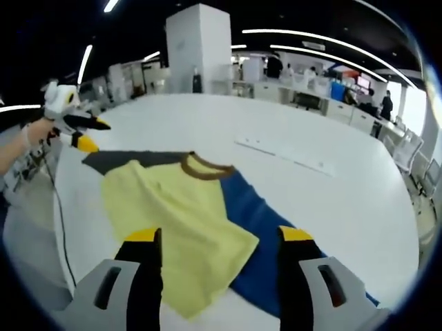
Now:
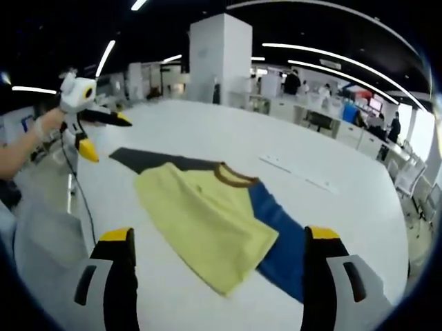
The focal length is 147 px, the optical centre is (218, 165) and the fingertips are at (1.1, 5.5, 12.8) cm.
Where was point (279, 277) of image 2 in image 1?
[258, 294]
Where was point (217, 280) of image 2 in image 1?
[182, 302]
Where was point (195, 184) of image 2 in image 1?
[155, 181]
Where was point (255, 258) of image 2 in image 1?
[227, 274]
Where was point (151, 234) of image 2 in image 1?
[112, 243]
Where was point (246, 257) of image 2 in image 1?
[214, 273]
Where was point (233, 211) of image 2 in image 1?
[197, 211]
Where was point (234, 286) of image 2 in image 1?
[201, 310]
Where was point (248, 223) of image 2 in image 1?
[215, 226]
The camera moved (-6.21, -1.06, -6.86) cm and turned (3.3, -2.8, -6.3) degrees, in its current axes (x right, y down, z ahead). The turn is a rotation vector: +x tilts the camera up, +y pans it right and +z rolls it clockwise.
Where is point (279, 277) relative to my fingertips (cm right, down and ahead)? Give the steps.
In image 1: (258, 294)
Lens distortion: too large to triangulate
Depth by eye ≈ 17.9 cm
Right of the camera ≈ 10.2 cm
Down from the camera ≈ 18.9 cm
Offset = (right, down, depth) - fingertips = (10.2, 18.9, 17.9) - (1.1, 5.5, 12.8) = (9.1, 13.4, 5.1) cm
Between the fingers? no
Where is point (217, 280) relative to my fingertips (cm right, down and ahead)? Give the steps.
In image 1: (182, 302)
Lens distortion: too large to triangulate
Depth by eye ≈ 18.2 cm
Right of the camera ≈ -0.2 cm
Down from the camera ≈ 18.3 cm
Offset = (right, down, depth) - fingertips = (-0.2, 18.3, 18.2) - (1.1, 5.5, 12.8) = (-1.3, 12.8, 5.4) cm
Between the fingers? no
